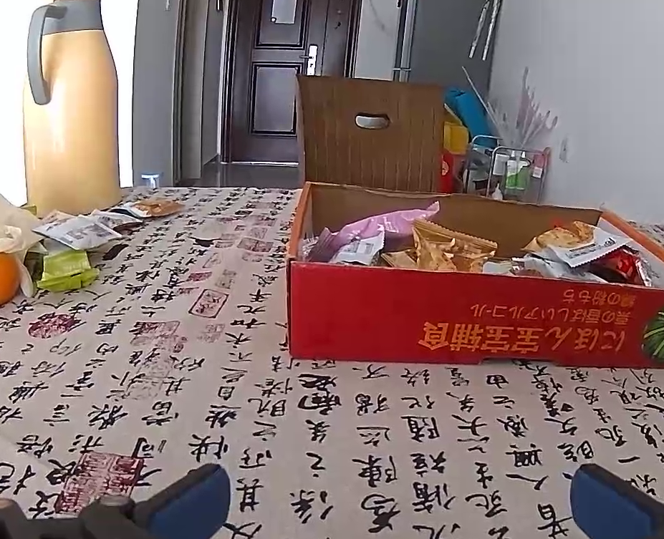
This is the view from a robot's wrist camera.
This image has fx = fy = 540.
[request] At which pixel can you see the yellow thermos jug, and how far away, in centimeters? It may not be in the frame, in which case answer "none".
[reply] [73, 102], 60 cm
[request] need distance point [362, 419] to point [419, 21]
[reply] 307 cm
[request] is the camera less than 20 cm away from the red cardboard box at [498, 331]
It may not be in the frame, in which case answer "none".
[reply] no
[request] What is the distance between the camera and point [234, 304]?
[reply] 42 cm
